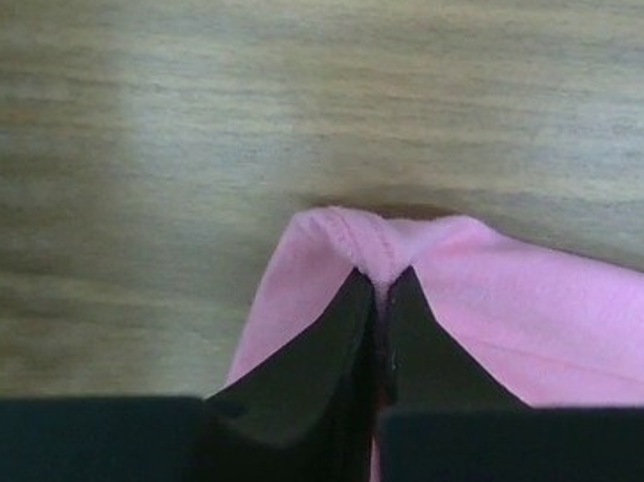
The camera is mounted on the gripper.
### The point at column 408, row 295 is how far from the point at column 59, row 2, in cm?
Roughly 11 centimeters.

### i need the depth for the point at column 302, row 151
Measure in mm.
Roughly 167 millimeters.

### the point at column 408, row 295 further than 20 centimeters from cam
Nope.

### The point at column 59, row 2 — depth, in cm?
Roughly 16 centimeters.

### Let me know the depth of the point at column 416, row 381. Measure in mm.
Roughly 85 millimeters.

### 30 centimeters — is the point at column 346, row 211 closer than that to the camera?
Yep.

